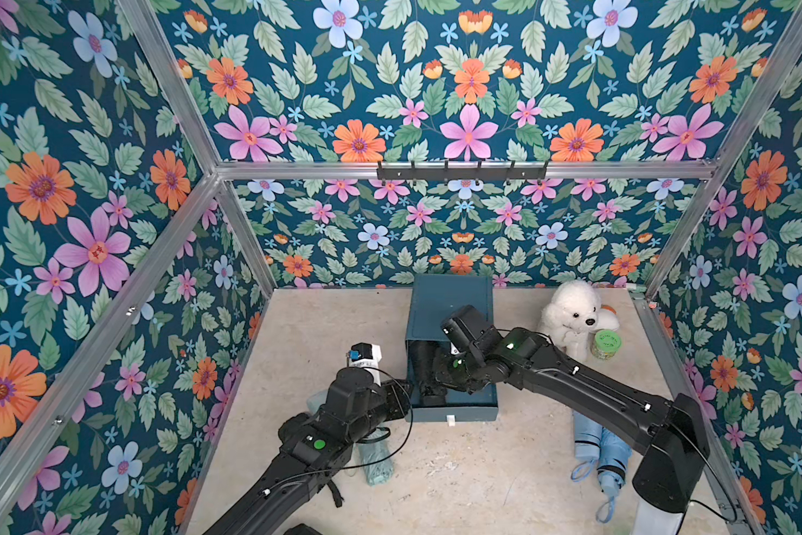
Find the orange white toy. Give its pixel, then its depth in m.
(608, 319), 1.093 m
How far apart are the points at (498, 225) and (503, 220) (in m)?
0.02
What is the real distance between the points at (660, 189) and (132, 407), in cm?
126.2
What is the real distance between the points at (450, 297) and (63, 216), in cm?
67.0
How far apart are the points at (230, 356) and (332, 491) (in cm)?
48.8
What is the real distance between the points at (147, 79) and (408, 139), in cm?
51.1
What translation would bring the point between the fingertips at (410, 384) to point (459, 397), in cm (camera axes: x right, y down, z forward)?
9.9, 3.3, 4.0
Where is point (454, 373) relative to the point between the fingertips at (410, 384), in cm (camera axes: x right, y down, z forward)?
8.4, -3.3, -8.7
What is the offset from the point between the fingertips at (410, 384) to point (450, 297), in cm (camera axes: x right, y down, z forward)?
8.3, -18.1, 10.7
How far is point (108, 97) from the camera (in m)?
0.67
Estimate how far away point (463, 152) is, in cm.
93.1
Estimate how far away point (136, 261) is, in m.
0.74
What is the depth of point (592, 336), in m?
1.06
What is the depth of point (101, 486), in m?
0.67
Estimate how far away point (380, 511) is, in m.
0.83
